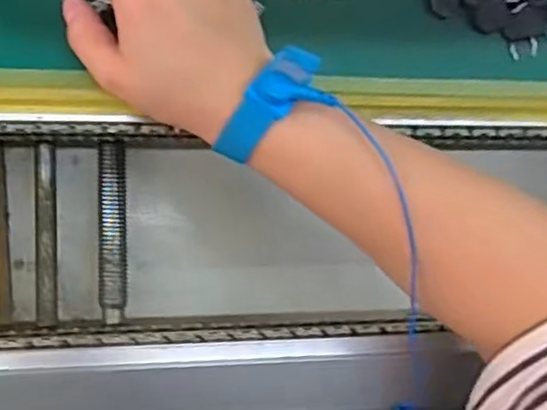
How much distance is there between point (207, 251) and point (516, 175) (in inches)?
12.01

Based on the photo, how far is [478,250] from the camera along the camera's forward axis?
13.48 inches

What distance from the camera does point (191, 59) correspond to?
0.985 ft

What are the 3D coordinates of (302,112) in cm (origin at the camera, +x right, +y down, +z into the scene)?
(1.1, -4.5, 31.5)

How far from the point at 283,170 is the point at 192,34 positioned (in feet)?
0.27

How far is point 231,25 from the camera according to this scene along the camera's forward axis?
1.019 feet

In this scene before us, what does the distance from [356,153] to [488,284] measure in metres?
0.10

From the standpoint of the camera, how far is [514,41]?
1.379 ft

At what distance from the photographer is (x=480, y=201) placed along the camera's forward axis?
0.34 meters

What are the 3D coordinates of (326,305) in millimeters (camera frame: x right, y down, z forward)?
(36, 76, 494)

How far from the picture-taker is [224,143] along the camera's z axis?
12.69 inches

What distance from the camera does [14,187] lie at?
1.361 feet

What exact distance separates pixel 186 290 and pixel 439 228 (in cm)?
20.0

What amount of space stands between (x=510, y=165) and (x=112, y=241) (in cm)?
38.6

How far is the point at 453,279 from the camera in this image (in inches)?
13.78

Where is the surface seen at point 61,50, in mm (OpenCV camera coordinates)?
(-115, -85, 324)

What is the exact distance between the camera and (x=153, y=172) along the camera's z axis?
1.497 ft
